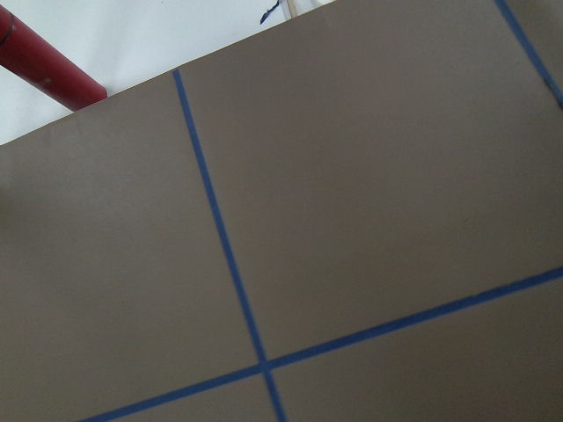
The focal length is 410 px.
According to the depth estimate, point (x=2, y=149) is 58.0 cm from the camera.
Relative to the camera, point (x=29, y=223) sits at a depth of 54.0 cm.
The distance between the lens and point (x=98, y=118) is 55.4 cm.
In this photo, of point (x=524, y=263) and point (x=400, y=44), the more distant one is point (x=400, y=44).
